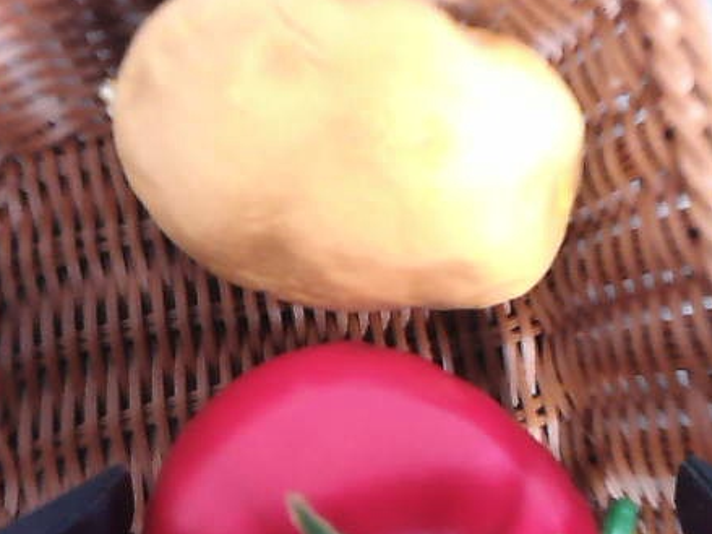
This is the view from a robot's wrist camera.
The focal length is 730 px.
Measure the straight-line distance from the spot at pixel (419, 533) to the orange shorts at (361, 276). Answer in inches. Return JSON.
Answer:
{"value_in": null}
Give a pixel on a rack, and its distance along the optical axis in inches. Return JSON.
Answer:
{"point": null, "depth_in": null}
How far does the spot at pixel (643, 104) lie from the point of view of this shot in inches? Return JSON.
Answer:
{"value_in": 5.9}
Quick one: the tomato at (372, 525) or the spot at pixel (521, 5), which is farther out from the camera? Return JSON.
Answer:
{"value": "spot at pixel (521, 5)"}
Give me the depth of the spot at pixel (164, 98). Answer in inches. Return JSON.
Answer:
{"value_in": 5.6}
